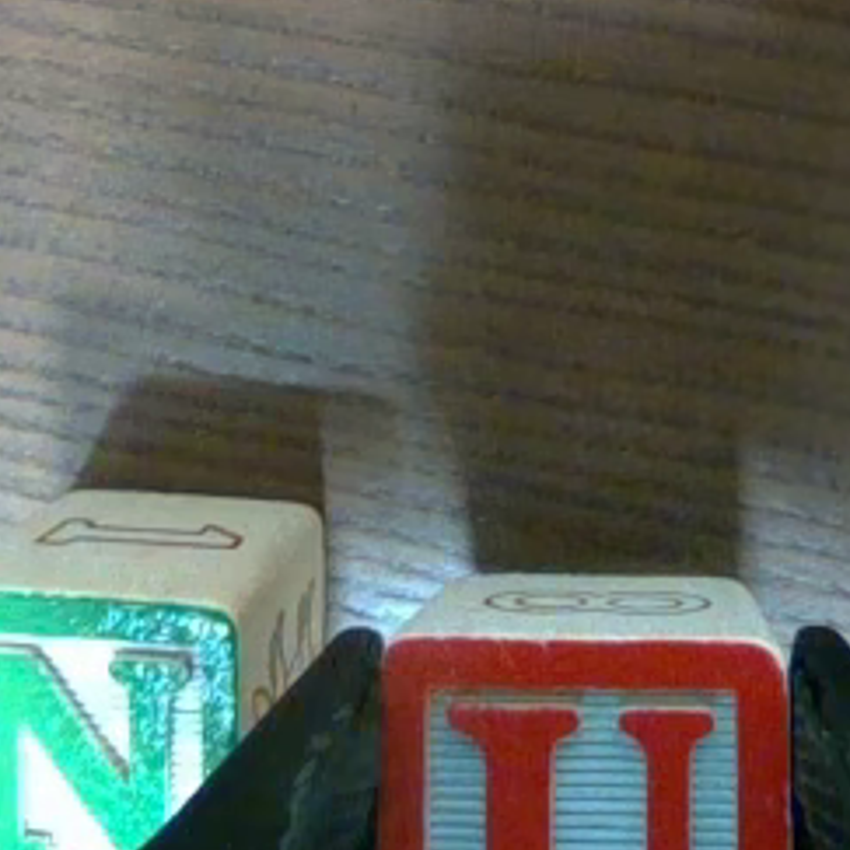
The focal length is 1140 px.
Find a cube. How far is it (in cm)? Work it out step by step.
Pixel: (582, 799)
Edges: (386, 752), (785, 752)
Span in the image = 785 - 386 = 399 px
Real span ≈ 2.7 cm
Depth = focal length × real span / span in the image = 1140 × 2.7 / 399 = 7.7 cm
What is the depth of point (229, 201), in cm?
12.2
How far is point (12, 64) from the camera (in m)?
0.121
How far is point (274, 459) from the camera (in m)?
0.125
